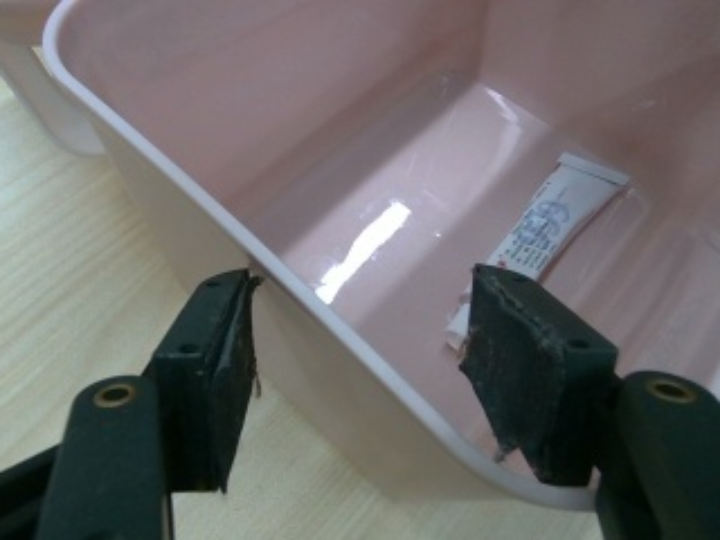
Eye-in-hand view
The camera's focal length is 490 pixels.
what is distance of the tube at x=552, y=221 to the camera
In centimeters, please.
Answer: Estimated at 24 centimeters.
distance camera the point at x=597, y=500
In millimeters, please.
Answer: Approximately 74 millimeters.
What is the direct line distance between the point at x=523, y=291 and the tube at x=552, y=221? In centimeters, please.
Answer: Best guess: 17 centimeters.
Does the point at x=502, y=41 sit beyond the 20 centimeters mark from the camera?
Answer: Yes
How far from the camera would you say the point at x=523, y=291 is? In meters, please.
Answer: About 0.09 meters.
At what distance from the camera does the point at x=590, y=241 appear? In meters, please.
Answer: Around 0.25 meters.
